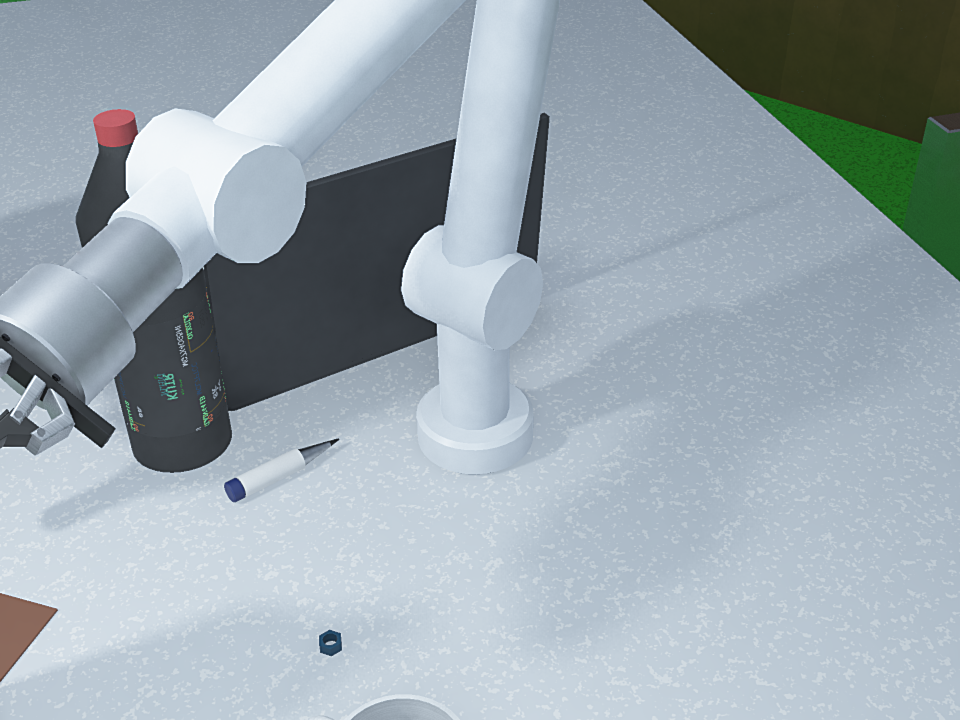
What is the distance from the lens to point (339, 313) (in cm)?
109.8

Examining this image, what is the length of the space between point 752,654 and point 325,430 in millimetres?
422

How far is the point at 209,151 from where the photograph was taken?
28.78 inches

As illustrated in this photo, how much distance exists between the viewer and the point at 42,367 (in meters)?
0.654

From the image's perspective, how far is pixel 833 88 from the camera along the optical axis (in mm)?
3612

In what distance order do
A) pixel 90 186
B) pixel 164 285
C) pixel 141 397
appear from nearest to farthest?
1. pixel 164 285
2. pixel 90 186
3. pixel 141 397

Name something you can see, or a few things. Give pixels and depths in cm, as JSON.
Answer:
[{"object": "marker", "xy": [273, 471], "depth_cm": 101.1}]

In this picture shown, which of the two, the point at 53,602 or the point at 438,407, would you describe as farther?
the point at 438,407

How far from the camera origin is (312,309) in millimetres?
1077

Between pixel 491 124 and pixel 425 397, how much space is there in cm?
27.5

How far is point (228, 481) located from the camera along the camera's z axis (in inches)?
39.32

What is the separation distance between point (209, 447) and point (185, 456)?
2.2cm

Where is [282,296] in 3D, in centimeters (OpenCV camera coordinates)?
(-17.2, -5.5, 104.9)

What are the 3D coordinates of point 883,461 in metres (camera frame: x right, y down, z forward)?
(0.348, 0.087, 1.035)

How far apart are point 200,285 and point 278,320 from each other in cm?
11.2

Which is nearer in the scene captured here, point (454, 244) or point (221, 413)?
point (454, 244)

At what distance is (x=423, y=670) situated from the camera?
863 millimetres

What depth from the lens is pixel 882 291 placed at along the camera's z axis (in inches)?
49.01
